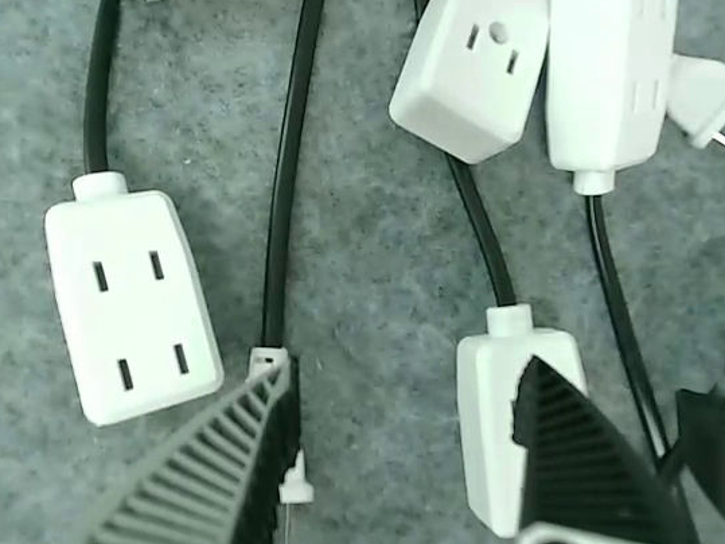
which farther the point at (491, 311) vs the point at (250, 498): point at (491, 311)
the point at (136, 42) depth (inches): 6.3
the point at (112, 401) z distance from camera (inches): 5.1
